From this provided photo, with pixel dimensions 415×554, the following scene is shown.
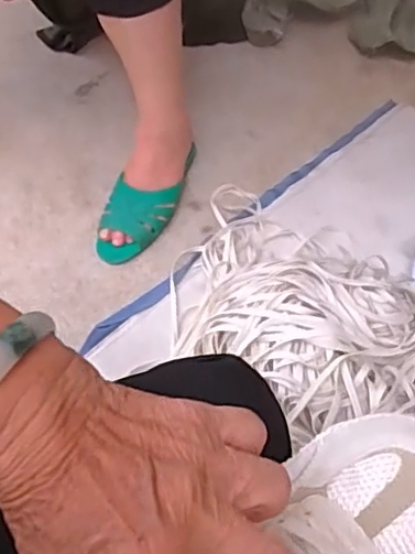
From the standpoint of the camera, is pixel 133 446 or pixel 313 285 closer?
pixel 133 446

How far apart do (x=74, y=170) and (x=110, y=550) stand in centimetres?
84.3

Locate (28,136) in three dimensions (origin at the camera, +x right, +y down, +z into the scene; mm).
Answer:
(-298, -237, 1089)

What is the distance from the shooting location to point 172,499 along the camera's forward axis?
25.3 cm

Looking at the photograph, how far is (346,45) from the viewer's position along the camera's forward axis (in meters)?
1.106

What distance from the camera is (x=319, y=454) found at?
37.1 cm

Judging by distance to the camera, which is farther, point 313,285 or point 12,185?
point 12,185

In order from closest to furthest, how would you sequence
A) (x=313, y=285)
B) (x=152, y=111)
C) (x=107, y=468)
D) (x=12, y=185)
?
(x=107, y=468), (x=313, y=285), (x=152, y=111), (x=12, y=185)

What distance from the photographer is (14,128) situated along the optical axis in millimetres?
1103

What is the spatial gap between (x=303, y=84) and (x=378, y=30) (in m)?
0.154

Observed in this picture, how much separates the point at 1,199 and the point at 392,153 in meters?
0.612

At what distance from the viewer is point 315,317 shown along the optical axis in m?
0.711

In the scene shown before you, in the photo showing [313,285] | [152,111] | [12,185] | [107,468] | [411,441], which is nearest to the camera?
[107,468]

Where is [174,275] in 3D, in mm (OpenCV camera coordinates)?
(-45, -3, 917)

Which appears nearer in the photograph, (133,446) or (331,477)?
(133,446)

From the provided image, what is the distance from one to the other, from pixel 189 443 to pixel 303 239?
26.15 inches

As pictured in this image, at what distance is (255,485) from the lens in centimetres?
27.9

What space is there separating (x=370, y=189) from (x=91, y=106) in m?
0.490

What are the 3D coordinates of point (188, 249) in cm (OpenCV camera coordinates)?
(-2.6, -4.1, 93.0)

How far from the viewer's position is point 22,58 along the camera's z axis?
3.923ft

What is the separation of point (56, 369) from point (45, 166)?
0.822 metres

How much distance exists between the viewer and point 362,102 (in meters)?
1.059

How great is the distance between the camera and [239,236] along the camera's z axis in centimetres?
92.3
